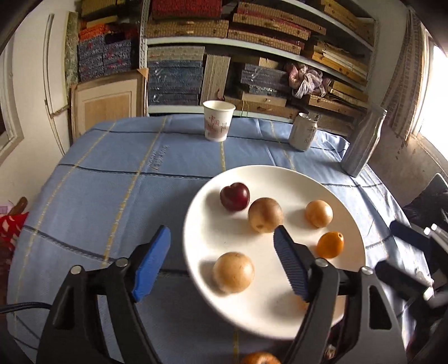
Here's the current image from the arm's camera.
### How far off is the worktop at pixel 117,179 from whoever took this picture in centimetres? Leave out the unit.
26.6

### How wide do my fingers need to spread to hold the paper cup at pixel 218,125 in centimetres? Leave out the unit.
6.2

### For this image, determine the depth of the silver bottle at pixel 363,143. I need it in centimetres. Leave out the unit.
32.0

